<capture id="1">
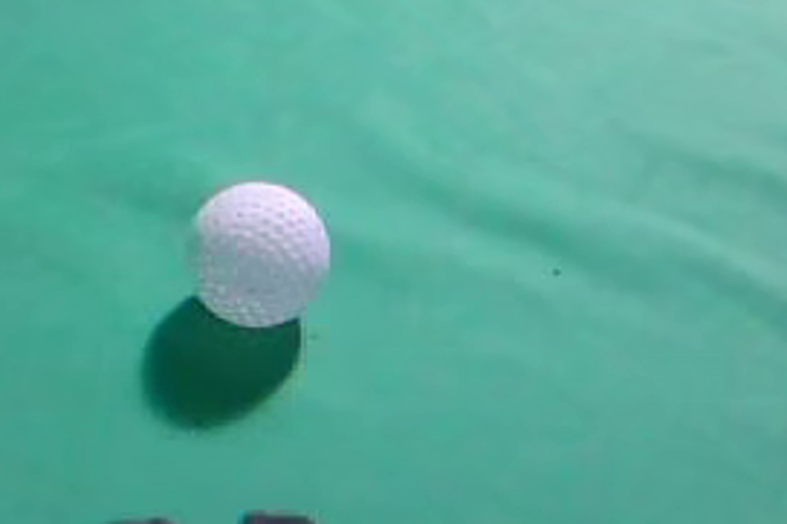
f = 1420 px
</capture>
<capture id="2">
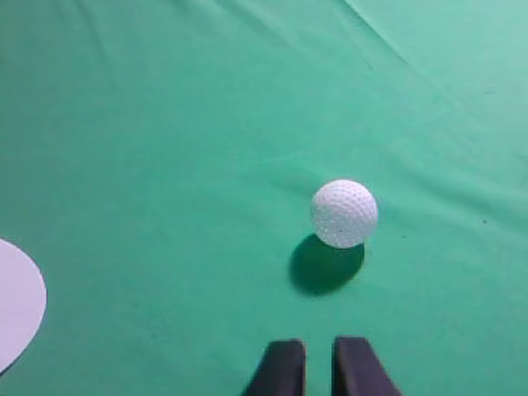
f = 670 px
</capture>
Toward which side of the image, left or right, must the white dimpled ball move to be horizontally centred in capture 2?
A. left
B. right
A
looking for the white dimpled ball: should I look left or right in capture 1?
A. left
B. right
A
